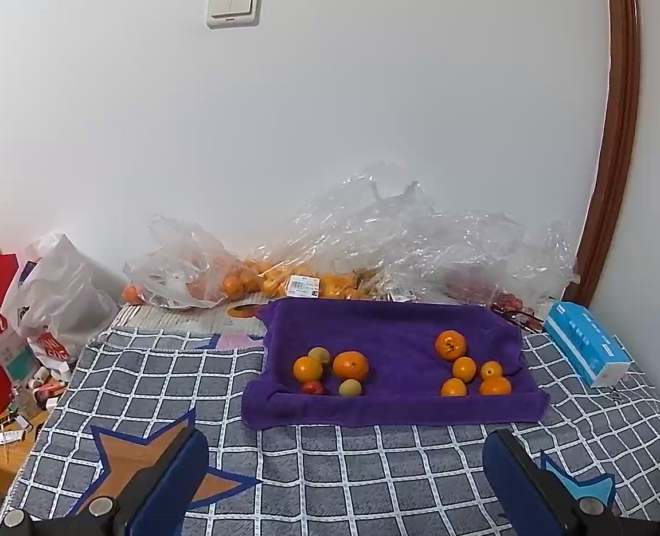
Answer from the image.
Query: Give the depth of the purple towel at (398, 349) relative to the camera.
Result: The estimated depth of the purple towel at (398, 349) from the camera is 47.1 cm.
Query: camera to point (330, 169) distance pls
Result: Point (330, 169) is at a depth of 60.6 cm.
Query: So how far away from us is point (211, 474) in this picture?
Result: From the look of it, point (211, 474) is 27.5 cm from the camera.
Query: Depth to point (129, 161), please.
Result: The camera is separated from point (129, 161) by 56.2 cm.
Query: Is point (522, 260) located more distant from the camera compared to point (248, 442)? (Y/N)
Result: Y
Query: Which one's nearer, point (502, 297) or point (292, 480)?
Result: Measured from the camera, the closer of point (502, 297) and point (292, 480) is point (292, 480).
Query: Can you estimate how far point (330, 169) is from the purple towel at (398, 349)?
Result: The distance separating the purple towel at (398, 349) and point (330, 169) is roughly 33.0 cm.
